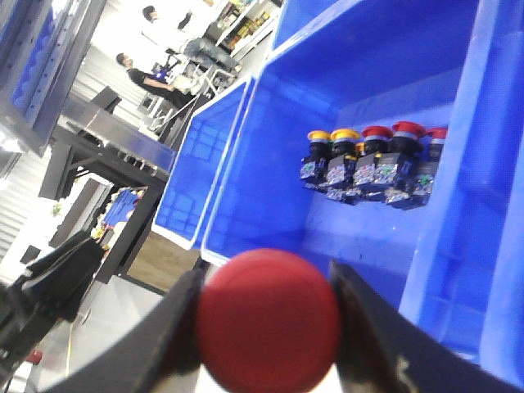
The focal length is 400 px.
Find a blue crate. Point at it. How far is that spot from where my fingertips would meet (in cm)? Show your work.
Where the fingertips would meet: pixel (269, 297), depth ≈ 11.7 cm
Blue crate: pixel (195, 179), depth ≈ 107.5 cm
Ahead = object depth - fingertip depth = 107.5 - 11.7 = 95.8 cm
Right of the fingertips ≈ -17.4 cm
Down from the fingertips ≈ -5.2 cm
Distance = sqrt(ahead^2 + right^2 + down^2) = sqrt(95.8^2 + (-17.4)^2 + (-5.2)^2) = 97.5 cm
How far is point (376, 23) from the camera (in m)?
0.449
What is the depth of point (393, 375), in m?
0.065
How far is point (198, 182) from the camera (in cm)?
107.7
